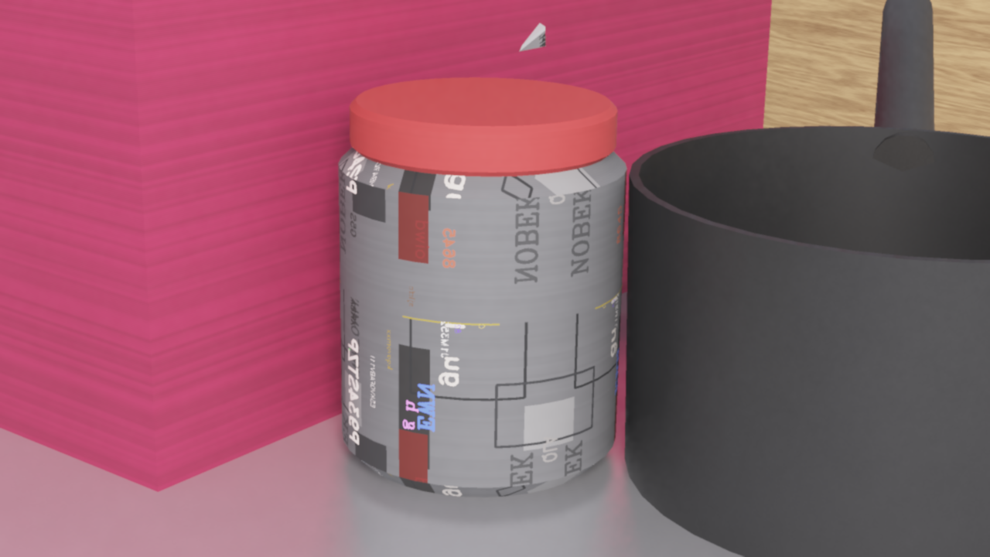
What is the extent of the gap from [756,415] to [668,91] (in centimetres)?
27.2

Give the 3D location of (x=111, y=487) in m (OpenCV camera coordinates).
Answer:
(-0.118, 0.065, 0.487)

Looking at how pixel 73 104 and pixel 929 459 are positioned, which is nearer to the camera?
pixel 929 459

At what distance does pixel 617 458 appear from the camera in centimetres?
51.4

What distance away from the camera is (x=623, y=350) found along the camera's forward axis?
0.614 m

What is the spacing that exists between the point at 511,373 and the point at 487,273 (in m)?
0.032

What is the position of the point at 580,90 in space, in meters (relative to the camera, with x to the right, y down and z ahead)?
(0.027, -0.060, 0.506)

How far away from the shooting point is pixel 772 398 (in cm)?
43.0

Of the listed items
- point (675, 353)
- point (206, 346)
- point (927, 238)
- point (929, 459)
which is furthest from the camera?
point (927, 238)

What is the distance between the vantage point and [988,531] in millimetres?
425

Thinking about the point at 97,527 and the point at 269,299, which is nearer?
the point at 97,527

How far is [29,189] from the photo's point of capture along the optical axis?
19.28 inches

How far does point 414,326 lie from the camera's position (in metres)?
0.466

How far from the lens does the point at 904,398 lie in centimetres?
41.4

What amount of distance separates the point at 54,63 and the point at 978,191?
31.4 cm

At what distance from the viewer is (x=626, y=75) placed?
25.62 inches

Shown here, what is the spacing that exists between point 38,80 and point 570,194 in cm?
16.4
